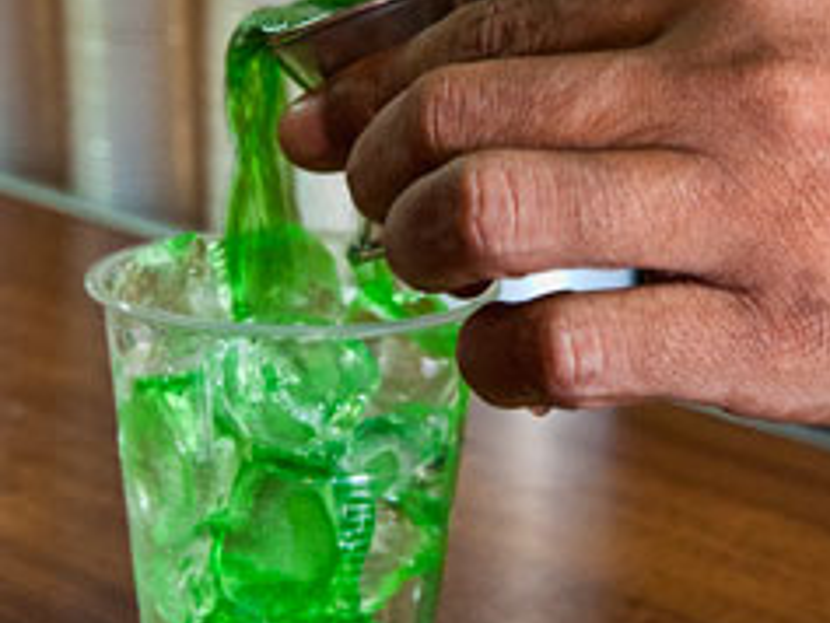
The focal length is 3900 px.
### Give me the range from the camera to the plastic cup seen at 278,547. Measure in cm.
80.2 cm

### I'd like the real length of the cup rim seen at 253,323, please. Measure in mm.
84 mm

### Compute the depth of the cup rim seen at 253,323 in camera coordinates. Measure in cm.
78.4 cm

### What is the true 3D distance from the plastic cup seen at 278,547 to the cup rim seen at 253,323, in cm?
5.0 cm

